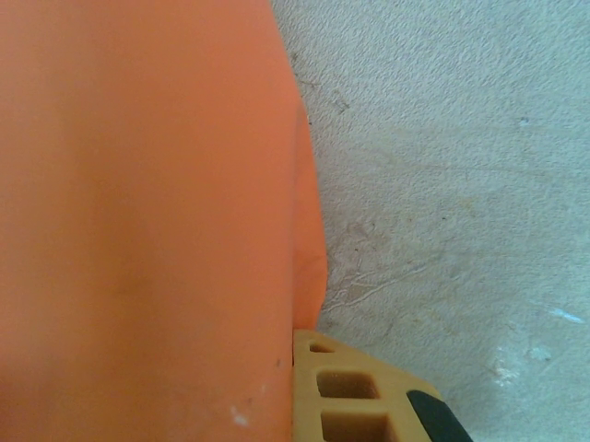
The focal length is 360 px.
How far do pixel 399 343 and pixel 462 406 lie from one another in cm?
2.1

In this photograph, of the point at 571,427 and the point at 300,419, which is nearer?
the point at 300,419

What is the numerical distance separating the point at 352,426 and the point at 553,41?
84mm

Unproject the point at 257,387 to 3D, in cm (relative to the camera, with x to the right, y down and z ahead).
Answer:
(-0.5, 2.5, 5.4)

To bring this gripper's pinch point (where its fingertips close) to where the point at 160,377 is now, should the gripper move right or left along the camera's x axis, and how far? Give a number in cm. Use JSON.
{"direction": "left", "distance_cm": 1.9}

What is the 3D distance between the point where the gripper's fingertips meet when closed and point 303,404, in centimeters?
3.4

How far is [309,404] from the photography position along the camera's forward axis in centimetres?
6.0

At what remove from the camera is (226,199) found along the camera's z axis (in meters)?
0.058

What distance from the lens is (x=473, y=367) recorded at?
0.086 metres

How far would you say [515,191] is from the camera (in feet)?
0.258

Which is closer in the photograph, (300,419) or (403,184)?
(300,419)

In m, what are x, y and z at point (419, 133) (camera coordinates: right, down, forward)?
(0.029, -0.019, 0.082)

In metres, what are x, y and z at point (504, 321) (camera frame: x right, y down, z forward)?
(0.049, 0.024, 0.083)

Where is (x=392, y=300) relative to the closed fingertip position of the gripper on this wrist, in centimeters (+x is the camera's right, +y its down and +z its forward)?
(2.4, -1.4, -0.5)

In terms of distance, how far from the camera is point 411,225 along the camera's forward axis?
0.279ft

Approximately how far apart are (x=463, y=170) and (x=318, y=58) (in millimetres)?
42

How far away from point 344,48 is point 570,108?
49 mm

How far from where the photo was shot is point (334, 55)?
84mm

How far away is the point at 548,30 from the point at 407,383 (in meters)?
0.075

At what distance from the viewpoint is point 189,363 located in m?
0.051

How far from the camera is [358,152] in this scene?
0.282 ft

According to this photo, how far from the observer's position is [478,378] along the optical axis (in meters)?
0.086

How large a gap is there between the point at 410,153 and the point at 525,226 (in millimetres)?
30

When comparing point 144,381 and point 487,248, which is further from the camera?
point 487,248
